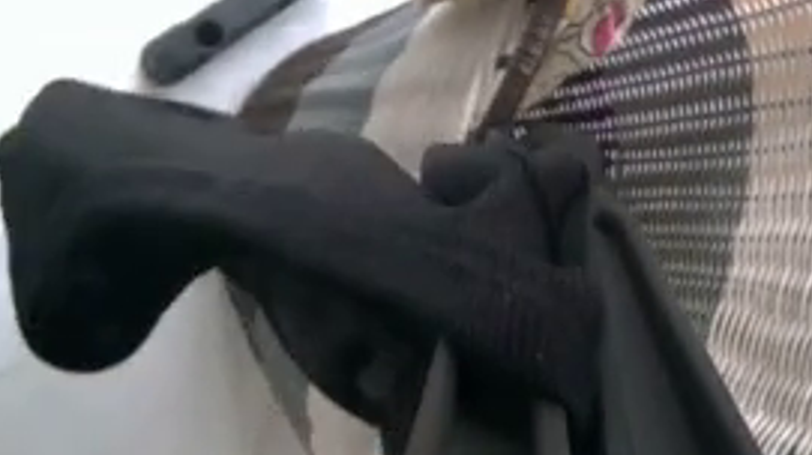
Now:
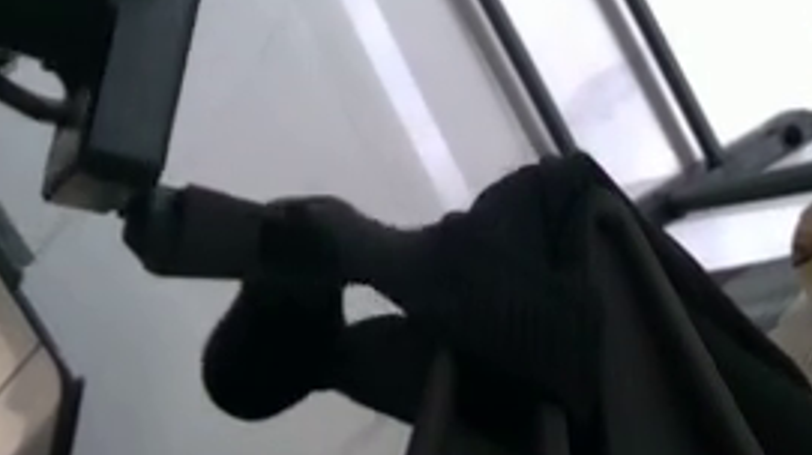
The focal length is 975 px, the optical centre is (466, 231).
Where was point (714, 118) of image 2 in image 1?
out of view
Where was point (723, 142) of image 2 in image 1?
out of view
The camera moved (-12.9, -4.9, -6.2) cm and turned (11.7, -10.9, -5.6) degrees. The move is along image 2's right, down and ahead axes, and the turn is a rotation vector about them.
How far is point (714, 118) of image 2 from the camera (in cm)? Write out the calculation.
Same point in image 1: out of view, so can't triangulate
Depth ≈ 103.3 cm
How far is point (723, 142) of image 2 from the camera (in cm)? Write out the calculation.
Same point in image 1: out of view, so can't triangulate
Depth ≈ 103.4 cm
